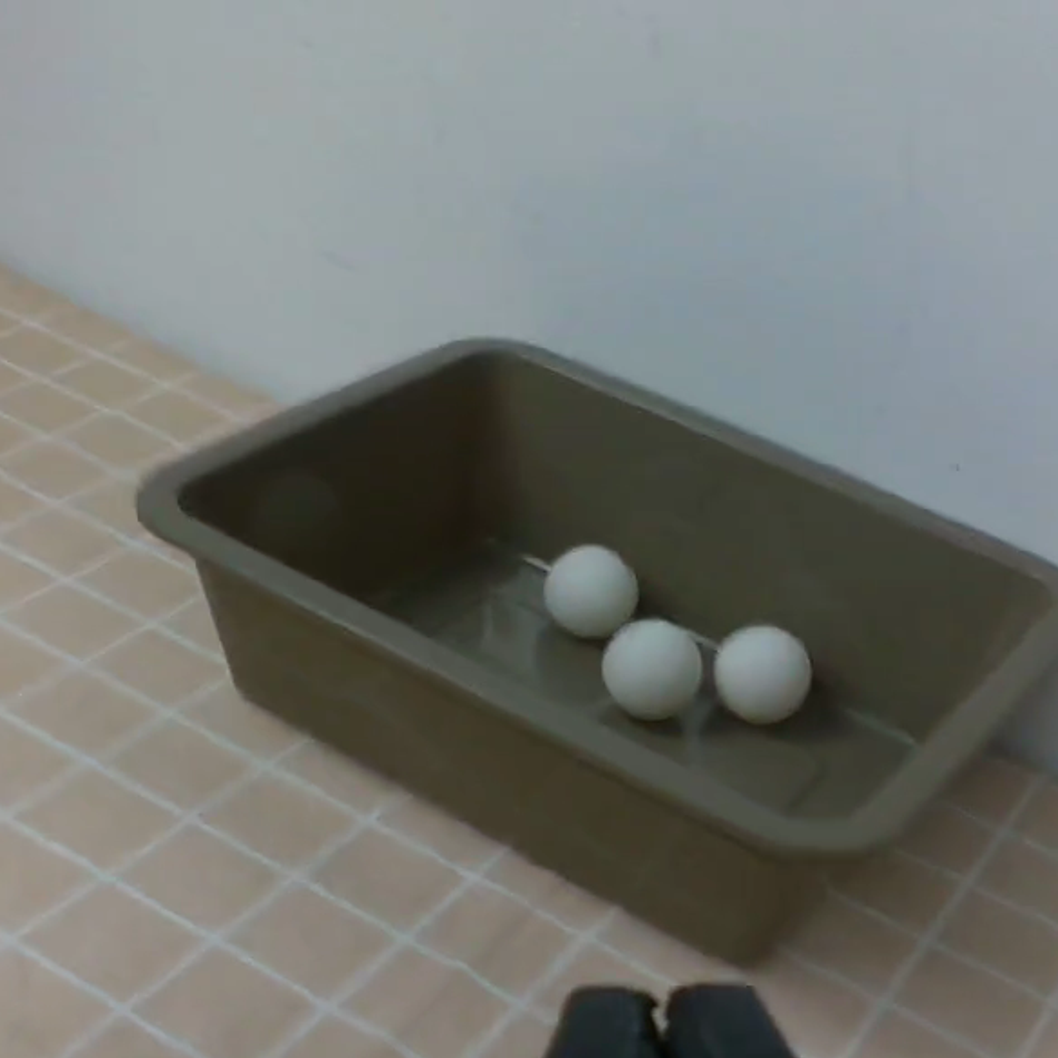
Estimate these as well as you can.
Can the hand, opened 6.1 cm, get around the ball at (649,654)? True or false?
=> true
